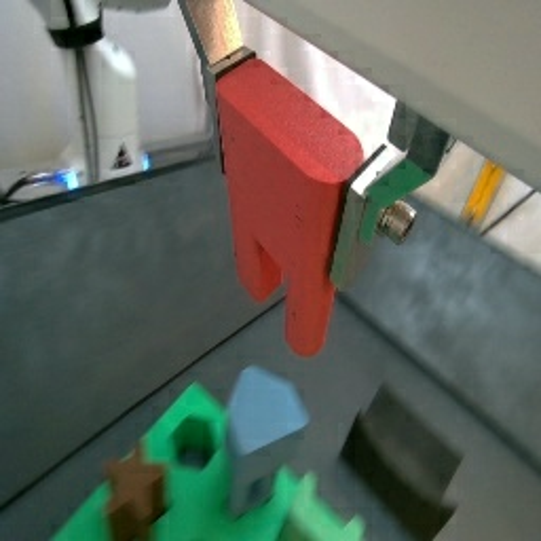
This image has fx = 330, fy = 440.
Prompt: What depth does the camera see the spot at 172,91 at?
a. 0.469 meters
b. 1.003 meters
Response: b.

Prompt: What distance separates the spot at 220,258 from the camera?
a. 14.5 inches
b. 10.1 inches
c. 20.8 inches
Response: c.

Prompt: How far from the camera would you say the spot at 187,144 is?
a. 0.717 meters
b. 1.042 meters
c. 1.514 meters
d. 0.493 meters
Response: b.

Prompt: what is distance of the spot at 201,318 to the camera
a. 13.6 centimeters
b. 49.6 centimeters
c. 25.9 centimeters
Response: b.

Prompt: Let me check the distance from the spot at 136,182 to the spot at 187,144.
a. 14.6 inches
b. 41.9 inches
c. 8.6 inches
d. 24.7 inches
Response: d.

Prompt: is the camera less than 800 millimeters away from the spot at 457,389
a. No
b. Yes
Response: b.

